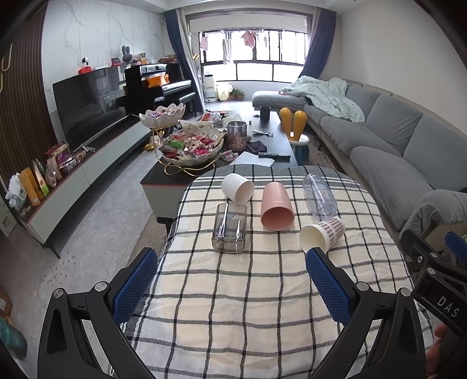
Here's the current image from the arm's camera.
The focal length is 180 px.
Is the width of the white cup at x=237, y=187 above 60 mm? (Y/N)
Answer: Y.
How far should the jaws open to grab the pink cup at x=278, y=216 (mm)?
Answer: Around 65 mm.
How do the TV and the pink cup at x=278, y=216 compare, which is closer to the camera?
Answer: The pink cup.
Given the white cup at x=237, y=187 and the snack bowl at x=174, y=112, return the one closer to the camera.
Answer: The white cup.
